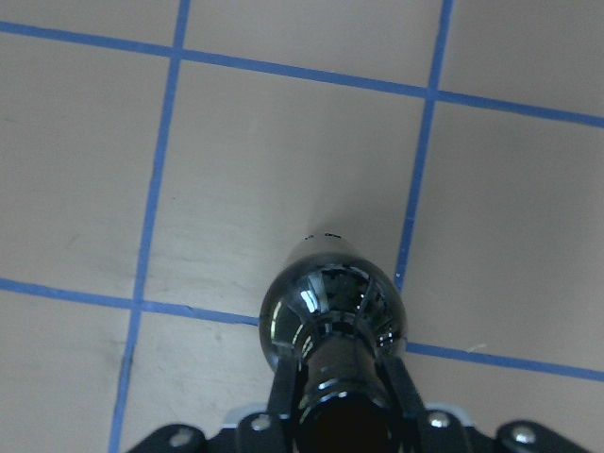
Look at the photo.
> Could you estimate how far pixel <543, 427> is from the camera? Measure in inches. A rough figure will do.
4 inches
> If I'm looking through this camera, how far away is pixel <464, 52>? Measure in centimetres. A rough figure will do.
41 centimetres
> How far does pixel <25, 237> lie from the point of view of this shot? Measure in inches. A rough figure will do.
16 inches
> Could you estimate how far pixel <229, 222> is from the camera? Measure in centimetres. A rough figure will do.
41 centimetres
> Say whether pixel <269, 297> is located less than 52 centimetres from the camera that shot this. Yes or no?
yes
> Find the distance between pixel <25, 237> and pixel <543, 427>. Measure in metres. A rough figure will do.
0.45 metres
